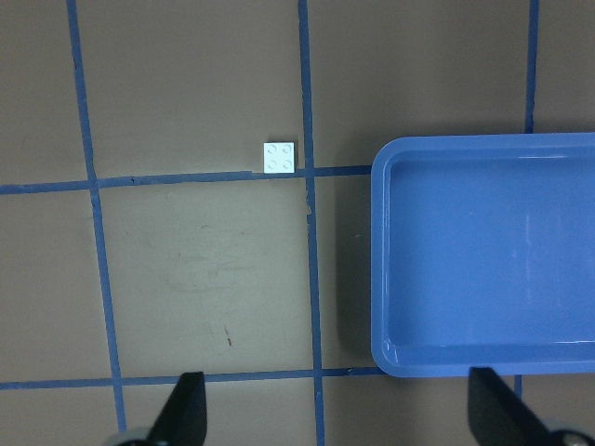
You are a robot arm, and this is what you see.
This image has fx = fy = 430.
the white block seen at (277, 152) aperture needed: 3 centimeters.
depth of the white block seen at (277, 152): 46 centimeters.
